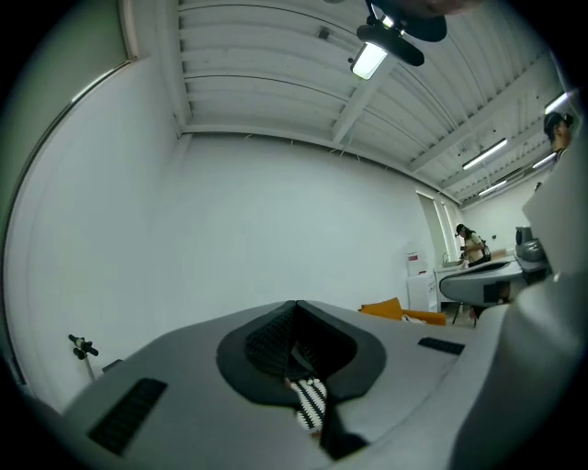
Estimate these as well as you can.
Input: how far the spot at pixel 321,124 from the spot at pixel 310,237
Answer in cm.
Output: 147.2 cm
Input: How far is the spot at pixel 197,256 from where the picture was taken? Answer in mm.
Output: 964 mm
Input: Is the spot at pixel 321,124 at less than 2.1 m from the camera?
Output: Yes
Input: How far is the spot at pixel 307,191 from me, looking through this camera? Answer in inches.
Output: 57.3 in
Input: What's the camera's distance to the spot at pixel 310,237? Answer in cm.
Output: 130.1 cm
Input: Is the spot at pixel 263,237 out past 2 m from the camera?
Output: No
